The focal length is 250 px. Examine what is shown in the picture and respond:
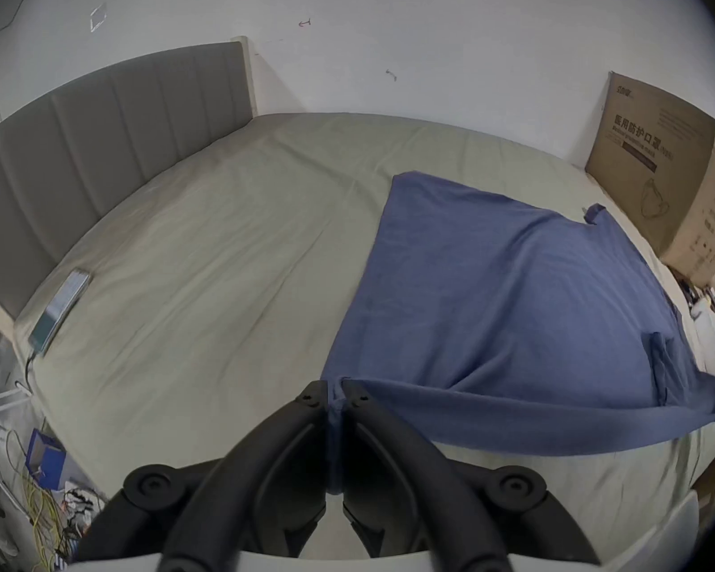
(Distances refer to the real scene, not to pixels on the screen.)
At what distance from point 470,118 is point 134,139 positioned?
44.68 inches

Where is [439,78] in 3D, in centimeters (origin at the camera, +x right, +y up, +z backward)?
(32.9, 77.2, -71.5)

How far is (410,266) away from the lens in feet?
0.96

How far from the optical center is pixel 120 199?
16.48 inches

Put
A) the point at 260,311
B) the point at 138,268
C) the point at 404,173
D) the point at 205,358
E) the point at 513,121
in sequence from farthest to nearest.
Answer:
the point at 513,121 > the point at 404,173 > the point at 138,268 > the point at 260,311 > the point at 205,358

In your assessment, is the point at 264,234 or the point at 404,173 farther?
the point at 404,173

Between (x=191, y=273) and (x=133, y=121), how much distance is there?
535mm

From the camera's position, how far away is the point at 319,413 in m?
0.08

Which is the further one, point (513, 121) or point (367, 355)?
point (513, 121)

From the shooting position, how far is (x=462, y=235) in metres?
0.33

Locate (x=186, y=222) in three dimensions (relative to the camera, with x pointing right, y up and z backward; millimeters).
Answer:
(-282, 103, -349)

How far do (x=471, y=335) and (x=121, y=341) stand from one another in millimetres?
380

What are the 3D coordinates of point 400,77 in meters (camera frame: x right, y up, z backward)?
(0.185, 0.785, -0.744)

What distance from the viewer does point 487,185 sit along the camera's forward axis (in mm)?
462

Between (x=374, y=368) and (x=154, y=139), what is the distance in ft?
2.54

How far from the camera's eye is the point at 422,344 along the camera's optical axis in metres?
0.23

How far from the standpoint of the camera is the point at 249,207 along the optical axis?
375 mm

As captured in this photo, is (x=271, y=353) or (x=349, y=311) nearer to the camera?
(x=271, y=353)

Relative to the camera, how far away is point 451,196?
0.39m

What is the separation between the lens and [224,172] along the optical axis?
474 mm

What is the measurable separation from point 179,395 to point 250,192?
35.4 cm

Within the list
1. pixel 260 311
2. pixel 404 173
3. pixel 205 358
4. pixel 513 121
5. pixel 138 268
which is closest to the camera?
pixel 205 358

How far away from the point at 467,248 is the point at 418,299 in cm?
11.3
